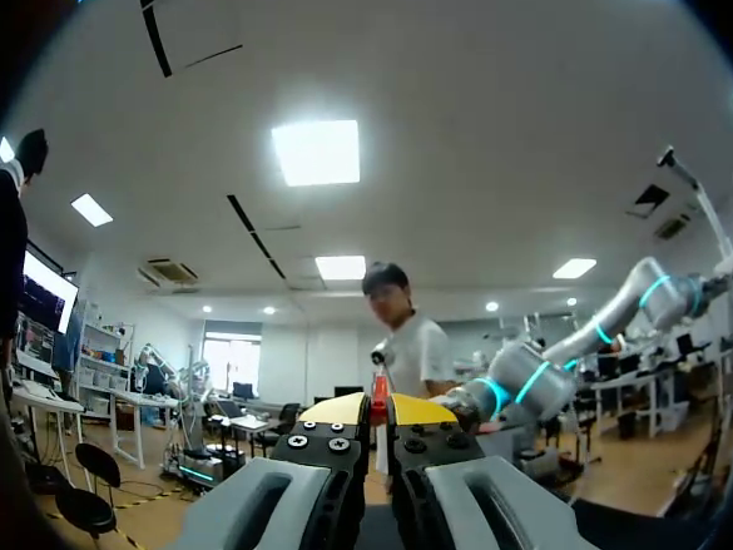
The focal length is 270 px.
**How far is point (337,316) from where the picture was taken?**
4.85 m, roughly.

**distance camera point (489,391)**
Approximately 0.48 m.

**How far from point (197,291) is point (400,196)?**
I get 3.72 m.

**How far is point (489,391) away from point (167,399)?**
The distance is about 3.27 m.

